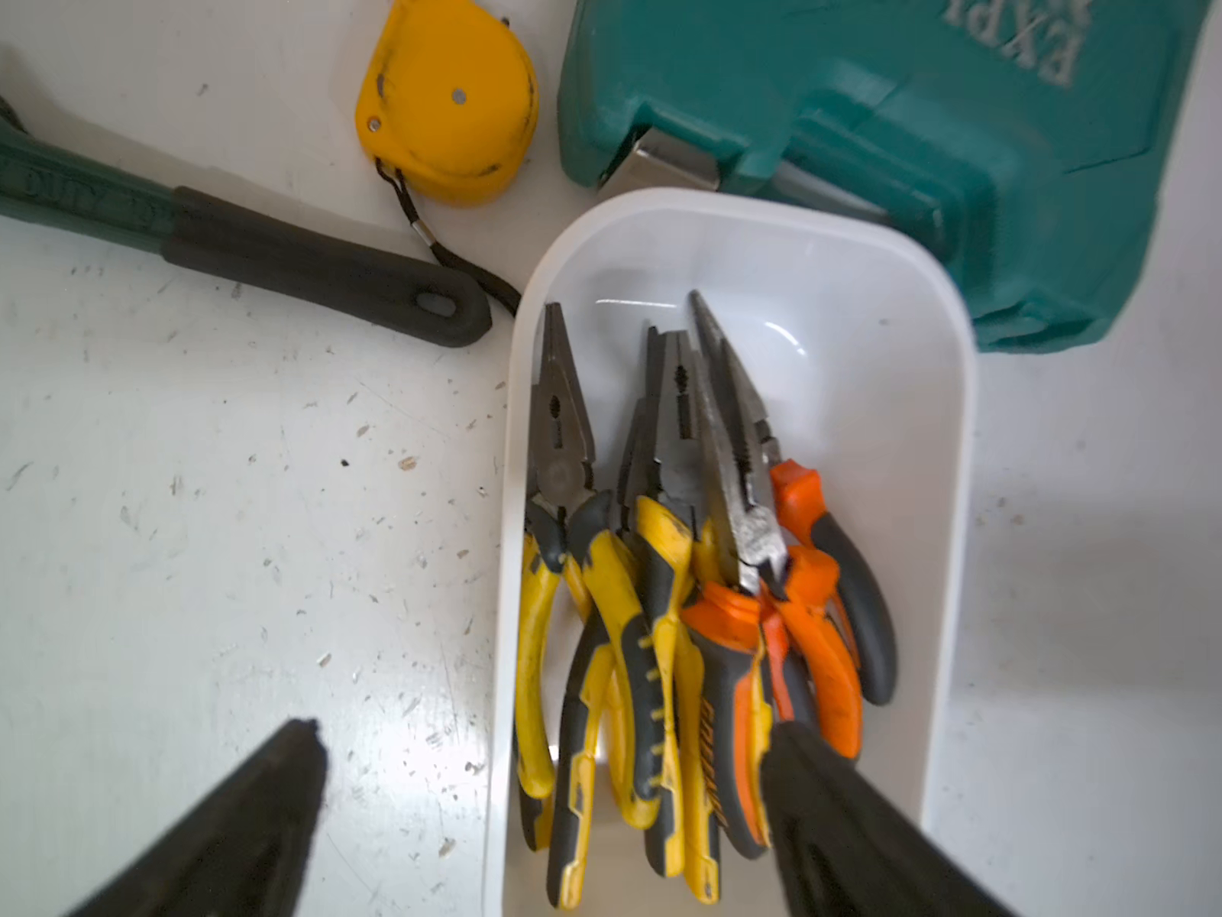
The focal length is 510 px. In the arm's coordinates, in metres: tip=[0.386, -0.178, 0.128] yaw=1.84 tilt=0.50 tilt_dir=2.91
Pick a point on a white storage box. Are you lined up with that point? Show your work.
White storage box: pixel (835, 303)
Where the gripper would land: (500, 637)
Offset right in the picture ~ 0.135 m
Offset up in the picture ~ 0.102 m
Picture right, in the arm's axes = (cos(yaw), sin(yaw)) = (cos(1.84), sin(1.84)) = (-0.266, 0.964)
Picture up, in the arm's axes = (-sin(yaw), cos(yaw)) = (-0.964, -0.266)
Move = offset right * picture right + offset up * picture up = 0.135 * (-0.266, 0.964) + 0.102 * (-0.964, -0.266) = (-0.134, 0.103) m
Target = tip + move = (0.386, -0.178) + (-0.134, 0.103) = (0.252, -0.075) m
Length of the move = sqrt((-0.134)**2 + 0.103**2) = 0.169 m
Lined up (within 0.02 m)? 0.169 >= 0.02, so no
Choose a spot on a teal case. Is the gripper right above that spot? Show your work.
Teal case: pixel (988, 116)
Where the gripper would land: (500, 637)
Offset right in the picture ~ 0.180 m
Offset up in the picture ~ 0.162 m
Picture right, in the arm's axes = (cos(yaw), sin(yaw)) = (cos(1.84), sin(1.84)) = (-0.266, 0.964)
Picture up, in the arm's axes = (-sin(yaw), cos(yaw)) = (-0.964, -0.266)
Move = offset right * picture right + offset up * picture up = 0.180 * (-0.266, 0.964) + 0.162 * (-0.964, -0.266) = (-0.204, 0.130) m
Target = tip + move = (0.386, -0.178) + (-0.204, 0.130) = (0.182, -0.048) m
Length of the move = sqrt((-0.204)**2 + 0.130**2) = 0.242 m
Lined up (within 0.02 m)? 0.242 >= 0.02, so no
